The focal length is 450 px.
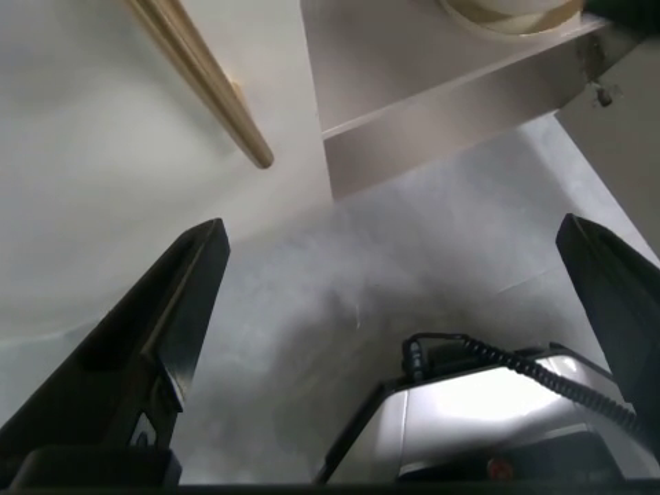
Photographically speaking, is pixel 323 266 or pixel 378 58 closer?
pixel 378 58

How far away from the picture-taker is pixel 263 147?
0.635ft

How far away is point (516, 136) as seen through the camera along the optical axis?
0.77m

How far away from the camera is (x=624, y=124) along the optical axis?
0.56m

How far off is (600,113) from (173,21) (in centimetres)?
64.6

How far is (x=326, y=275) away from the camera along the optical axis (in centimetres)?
74.2

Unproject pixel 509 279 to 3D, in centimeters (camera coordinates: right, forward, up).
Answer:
(31.0, 75.4, -5.6)

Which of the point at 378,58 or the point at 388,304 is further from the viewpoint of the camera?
the point at 388,304

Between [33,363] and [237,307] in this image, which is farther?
[237,307]

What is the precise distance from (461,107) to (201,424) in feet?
2.07

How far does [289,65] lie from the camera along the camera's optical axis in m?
0.21

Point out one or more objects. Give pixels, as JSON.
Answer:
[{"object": "bowl", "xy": [505, 7]}]

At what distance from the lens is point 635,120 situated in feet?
1.78

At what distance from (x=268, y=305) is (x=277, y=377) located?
117mm

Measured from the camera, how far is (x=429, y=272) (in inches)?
29.49

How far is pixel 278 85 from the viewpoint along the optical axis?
225 millimetres

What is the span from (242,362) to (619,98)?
0.66m

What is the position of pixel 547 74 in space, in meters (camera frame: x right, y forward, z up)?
(0.317, 0.632, 0.251)
